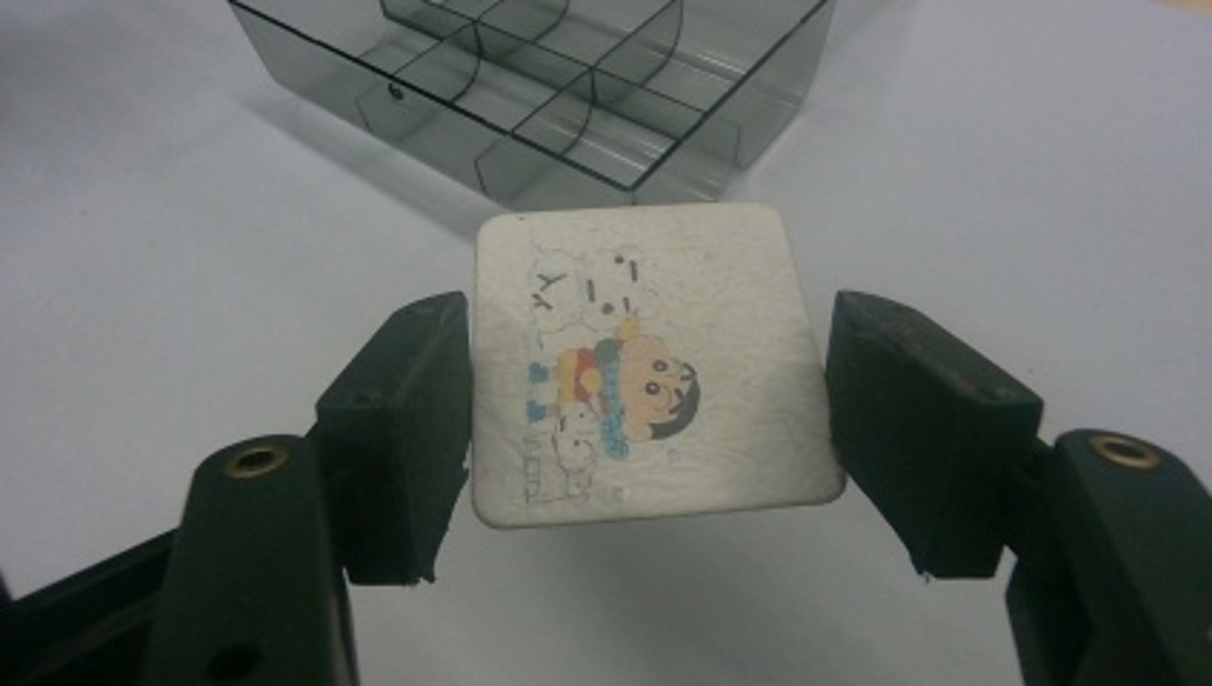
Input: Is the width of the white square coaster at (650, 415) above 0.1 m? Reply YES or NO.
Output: NO.
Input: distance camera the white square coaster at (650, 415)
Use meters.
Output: 0.089 m.
